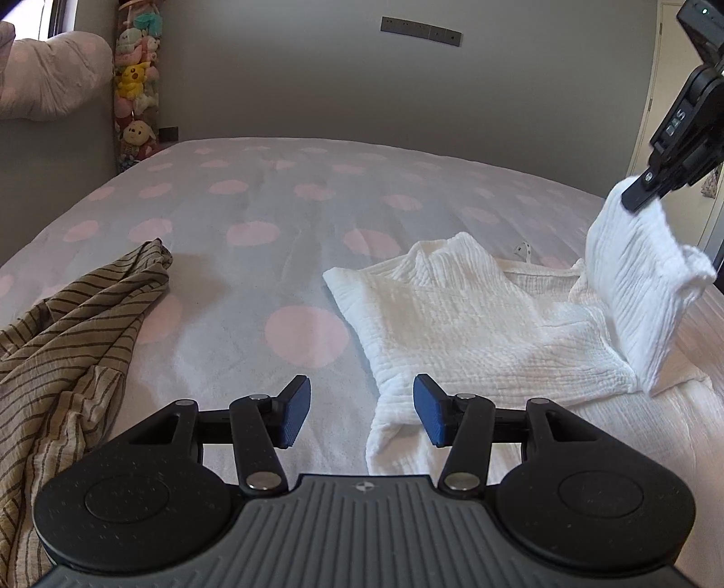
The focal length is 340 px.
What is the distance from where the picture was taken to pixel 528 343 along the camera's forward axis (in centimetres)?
27.1

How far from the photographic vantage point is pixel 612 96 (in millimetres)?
1462

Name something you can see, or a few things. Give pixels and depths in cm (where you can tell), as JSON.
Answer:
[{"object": "pillow", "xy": [50, 77]}, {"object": "white crinkled garment", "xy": [475, 326], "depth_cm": 29.9}, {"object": "bed", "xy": [254, 190], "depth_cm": 51.8}, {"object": "brown striped garment", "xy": [68, 344]}]

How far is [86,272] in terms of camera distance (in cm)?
29.7

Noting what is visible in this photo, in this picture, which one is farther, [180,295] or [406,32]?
[406,32]

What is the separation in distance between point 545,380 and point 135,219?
1.796 ft

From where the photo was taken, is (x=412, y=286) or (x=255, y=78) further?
(x=255, y=78)

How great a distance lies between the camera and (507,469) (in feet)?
0.612

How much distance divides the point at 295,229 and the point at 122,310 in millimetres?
244

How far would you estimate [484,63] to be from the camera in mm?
1401

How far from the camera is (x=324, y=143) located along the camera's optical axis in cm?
89.2

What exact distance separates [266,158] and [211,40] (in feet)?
4.135

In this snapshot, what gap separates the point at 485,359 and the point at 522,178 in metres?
0.946

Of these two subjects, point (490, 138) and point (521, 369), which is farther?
point (490, 138)

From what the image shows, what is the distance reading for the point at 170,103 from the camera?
4.553 ft

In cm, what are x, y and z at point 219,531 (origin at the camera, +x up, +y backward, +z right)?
(-4.0, -4.3, -2.5)

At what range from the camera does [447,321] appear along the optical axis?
0.971ft

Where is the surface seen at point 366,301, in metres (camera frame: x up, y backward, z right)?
(-0.002, -0.279, 0.003)
